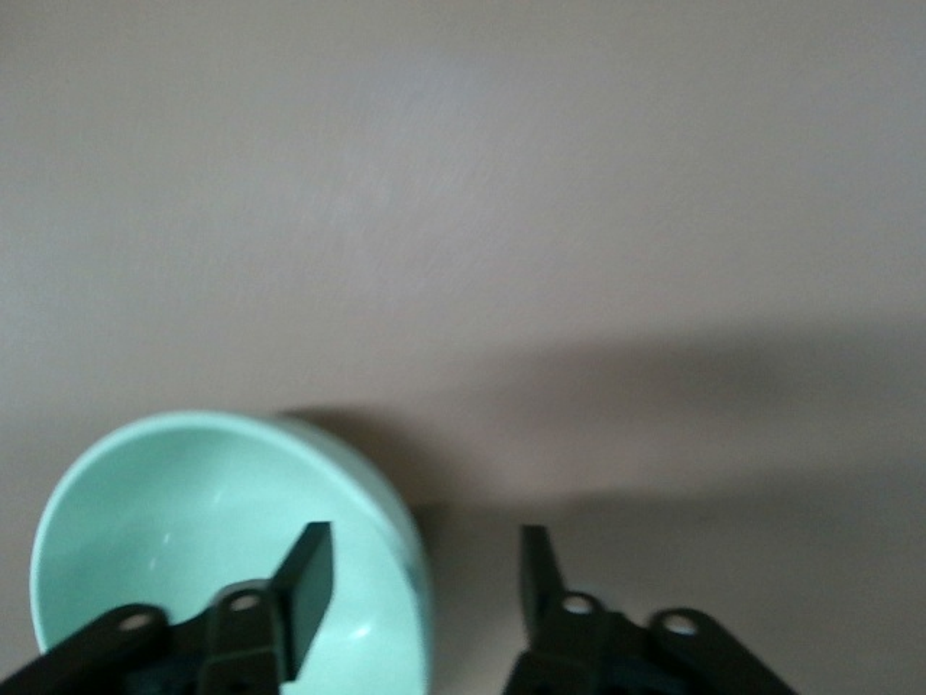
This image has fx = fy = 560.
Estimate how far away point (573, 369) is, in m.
0.199
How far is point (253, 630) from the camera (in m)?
0.105
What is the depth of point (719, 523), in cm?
19.7
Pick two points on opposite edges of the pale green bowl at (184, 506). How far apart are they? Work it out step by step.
Physical span ~ 12.1 cm
Opposite edges: (38, 529), (426, 572)
Apparent span = sqrt((426 - 38)**2 + (572 - 529)**2) = 390 px
